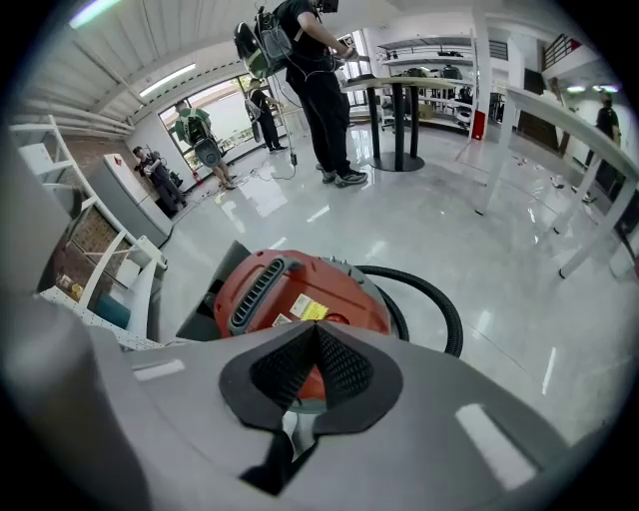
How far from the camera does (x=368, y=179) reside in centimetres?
115.9

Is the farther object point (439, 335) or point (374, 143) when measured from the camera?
point (374, 143)

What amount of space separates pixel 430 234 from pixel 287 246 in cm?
81.3

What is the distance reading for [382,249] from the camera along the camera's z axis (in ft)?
2.333

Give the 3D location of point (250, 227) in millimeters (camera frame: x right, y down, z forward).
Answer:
(-568, -212, 1163)

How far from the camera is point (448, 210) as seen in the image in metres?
0.743

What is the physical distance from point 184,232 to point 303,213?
1801 millimetres

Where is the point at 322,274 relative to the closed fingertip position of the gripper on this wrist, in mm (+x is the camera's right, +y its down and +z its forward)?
(12, -19, 122)

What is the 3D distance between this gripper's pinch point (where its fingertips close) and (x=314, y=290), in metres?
0.106

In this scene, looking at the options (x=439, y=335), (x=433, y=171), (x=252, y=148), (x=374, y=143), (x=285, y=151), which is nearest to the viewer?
(x=439, y=335)

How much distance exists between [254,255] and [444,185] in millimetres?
1347

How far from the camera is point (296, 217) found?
107.2cm

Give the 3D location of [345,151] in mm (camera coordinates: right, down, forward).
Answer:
(194, -747, 976)

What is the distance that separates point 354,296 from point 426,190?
1.131 m

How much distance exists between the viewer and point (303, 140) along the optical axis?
9.927ft

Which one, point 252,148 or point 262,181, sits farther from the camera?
point 252,148

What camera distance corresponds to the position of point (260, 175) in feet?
6.612

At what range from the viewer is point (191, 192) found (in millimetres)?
3405

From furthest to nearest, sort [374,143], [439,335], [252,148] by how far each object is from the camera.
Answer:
[252,148], [374,143], [439,335]

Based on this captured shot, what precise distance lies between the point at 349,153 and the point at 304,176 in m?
0.716

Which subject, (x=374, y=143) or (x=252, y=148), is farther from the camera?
(x=252, y=148)

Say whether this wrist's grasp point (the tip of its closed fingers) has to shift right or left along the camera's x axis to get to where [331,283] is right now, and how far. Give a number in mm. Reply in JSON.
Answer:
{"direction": "right", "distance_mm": 25}

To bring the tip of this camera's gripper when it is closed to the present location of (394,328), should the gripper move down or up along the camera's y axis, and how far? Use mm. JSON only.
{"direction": "down", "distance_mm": 225}

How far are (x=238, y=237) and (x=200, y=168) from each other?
4581 mm

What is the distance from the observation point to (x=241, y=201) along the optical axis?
1.591 metres

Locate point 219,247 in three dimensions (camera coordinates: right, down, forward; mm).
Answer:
(-838, -50, 1126)

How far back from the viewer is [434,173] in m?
1.018
